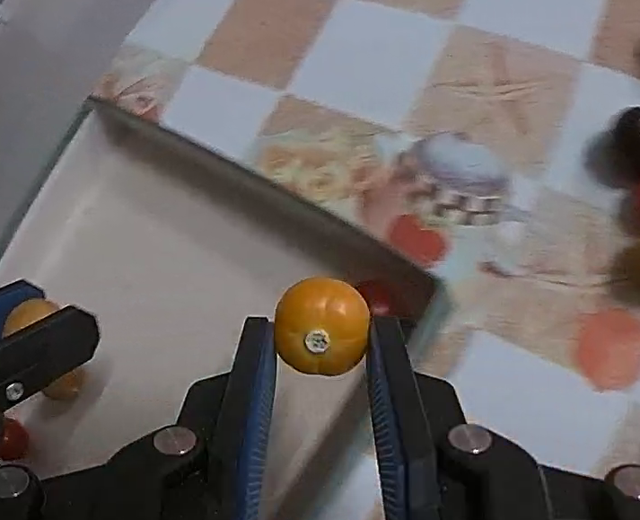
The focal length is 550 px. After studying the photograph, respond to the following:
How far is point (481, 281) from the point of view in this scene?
0.691ft

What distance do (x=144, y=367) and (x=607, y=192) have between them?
217mm

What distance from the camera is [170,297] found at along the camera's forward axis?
0.832 feet

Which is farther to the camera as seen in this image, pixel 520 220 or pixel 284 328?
pixel 520 220

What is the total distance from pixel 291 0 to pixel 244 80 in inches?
2.17

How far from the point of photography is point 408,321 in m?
0.205

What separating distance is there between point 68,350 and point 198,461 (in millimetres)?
97

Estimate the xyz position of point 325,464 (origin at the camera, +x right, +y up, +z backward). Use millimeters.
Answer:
(2, -81, -209)

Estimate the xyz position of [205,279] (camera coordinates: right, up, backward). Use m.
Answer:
(-0.053, -0.010, -0.250)

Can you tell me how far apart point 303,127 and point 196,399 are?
18.3 cm

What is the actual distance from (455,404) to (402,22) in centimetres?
21.4

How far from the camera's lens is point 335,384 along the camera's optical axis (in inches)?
8.53

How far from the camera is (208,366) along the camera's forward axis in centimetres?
23.7

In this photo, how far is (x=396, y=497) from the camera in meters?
0.076

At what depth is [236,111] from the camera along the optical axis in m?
0.275

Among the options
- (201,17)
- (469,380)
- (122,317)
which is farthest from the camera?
(201,17)

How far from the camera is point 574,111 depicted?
0.213 metres

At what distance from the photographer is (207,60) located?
0.957 feet

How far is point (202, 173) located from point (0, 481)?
0.698ft

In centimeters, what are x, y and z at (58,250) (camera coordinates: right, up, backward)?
(-14.8, 0.3, -29.0)

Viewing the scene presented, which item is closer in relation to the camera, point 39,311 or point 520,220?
point 39,311

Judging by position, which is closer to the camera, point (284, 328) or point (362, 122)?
point (284, 328)

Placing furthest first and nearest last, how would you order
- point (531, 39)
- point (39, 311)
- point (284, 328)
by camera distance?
point (531, 39) → point (39, 311) → point (284, 328)
